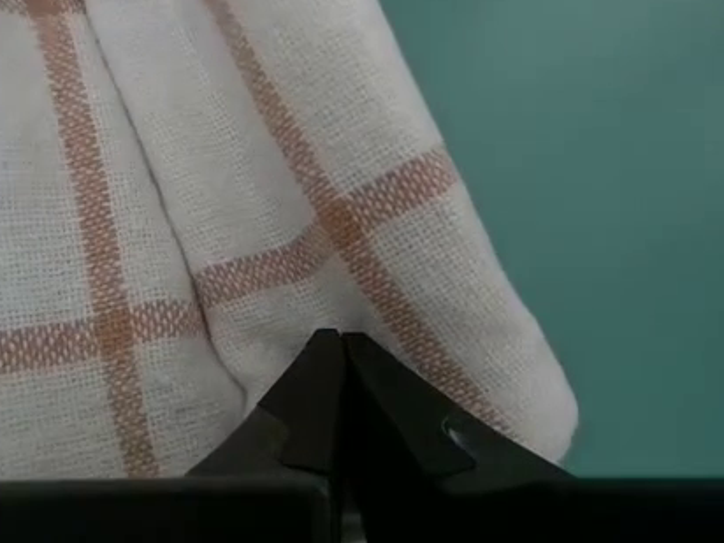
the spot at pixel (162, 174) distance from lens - 4.6 inches
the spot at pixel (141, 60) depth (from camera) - 4.7 inches
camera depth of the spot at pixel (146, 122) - 4.6 inches
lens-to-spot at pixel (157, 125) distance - 4.6 inches
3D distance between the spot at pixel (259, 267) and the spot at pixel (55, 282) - 1.6 inches
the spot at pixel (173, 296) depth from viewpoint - 4.5 inches
